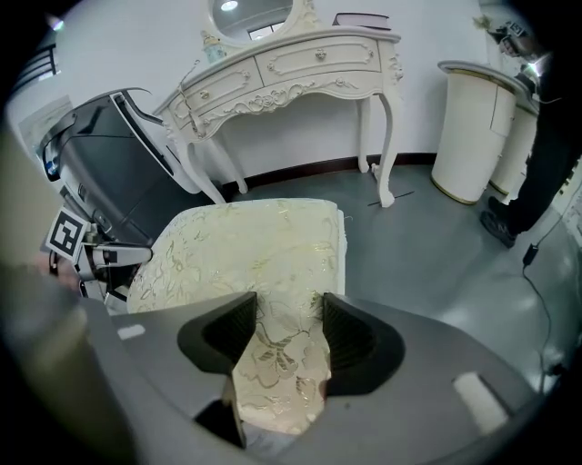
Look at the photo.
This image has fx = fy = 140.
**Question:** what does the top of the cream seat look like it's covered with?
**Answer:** it looks like a patterned fabric with a shiny floral design.

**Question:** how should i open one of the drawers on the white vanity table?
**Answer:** pull its knob straight out gently

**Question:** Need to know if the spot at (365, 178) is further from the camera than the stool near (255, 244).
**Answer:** yes

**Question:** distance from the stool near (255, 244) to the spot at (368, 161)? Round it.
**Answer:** 1.05 meters

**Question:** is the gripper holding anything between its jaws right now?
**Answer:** no, the jaws are open and empty

